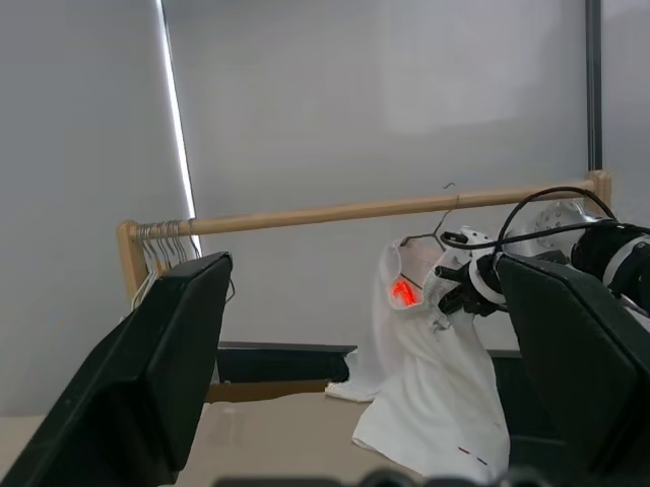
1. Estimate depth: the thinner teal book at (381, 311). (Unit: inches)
I can't tell, because I don't see any thinner teal book.
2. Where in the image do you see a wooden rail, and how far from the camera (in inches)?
(355, 213), 29.9 inches
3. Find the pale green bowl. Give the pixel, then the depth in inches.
I'd need a view that shows the pale green bowl, and this one doesn't.
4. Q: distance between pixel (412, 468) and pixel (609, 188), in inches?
21.0 inches
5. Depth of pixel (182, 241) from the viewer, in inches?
36.0 inches
